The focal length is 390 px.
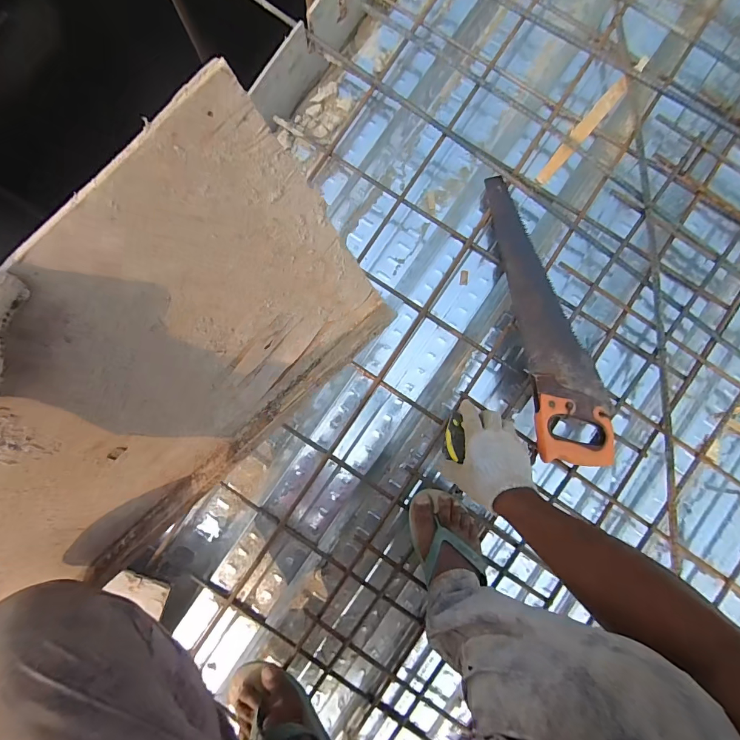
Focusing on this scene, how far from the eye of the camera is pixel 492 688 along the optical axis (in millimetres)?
286

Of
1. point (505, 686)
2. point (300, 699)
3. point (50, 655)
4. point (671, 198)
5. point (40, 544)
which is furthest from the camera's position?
point (671, 198)

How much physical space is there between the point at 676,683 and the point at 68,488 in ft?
1.713

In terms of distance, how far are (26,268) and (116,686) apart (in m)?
0.379

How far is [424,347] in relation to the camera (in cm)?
69.5

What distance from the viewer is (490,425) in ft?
1.896

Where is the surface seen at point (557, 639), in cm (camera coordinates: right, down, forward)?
(13.5, 19.4, 28.2)

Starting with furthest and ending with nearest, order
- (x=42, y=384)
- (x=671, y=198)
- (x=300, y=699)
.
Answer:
(x=671, y=198)
(x=300, y=699)
(x=42, y=384)

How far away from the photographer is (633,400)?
0.715m

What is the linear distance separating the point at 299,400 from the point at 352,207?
46.0 centimetres

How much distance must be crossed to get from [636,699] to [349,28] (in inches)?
41.28

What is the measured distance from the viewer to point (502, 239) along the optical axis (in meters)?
0.697

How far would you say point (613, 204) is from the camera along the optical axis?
0.796 m

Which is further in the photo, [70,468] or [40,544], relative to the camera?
[40,544]

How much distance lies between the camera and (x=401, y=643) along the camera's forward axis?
666 millimetres

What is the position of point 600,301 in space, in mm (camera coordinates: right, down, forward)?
(440, -131, 746)

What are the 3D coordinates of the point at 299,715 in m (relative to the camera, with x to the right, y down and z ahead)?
(-0.108, 0.528, 0.596)

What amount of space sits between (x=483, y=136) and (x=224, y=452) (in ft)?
2.516

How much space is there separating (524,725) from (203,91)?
446 millimetres

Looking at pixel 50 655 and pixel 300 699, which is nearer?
pixel 50 655

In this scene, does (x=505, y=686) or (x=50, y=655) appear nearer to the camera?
(x=505, y=686)

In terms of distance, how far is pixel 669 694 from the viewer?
8.20 inches

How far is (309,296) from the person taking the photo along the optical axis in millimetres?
417
